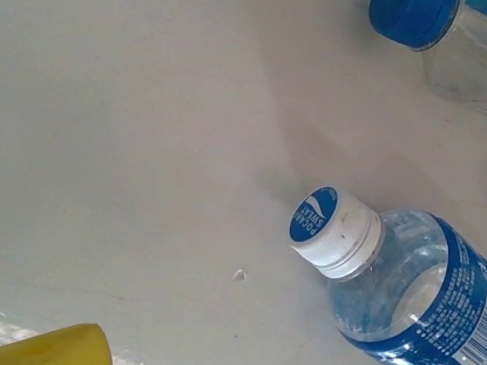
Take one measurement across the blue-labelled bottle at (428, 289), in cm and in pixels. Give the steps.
True span ≈ 5.8 cm
Opposite edges: (380, 362), (463, 238)
Span in pixels = √((463 - 380)² + (362 - 238)²) = 149 px
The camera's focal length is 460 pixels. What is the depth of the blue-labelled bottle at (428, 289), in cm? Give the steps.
Distance = focal length × true span / span in pixels = 460 × 5.8 / 149 = 17.9 cm
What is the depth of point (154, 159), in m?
0.17
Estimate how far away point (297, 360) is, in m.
0.21
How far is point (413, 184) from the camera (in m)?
0.23
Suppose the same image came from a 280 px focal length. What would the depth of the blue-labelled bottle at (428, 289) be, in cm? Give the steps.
Distance = focal length × true span / span in pixels = 280 × 5.8 / 149 = 10.9 cm
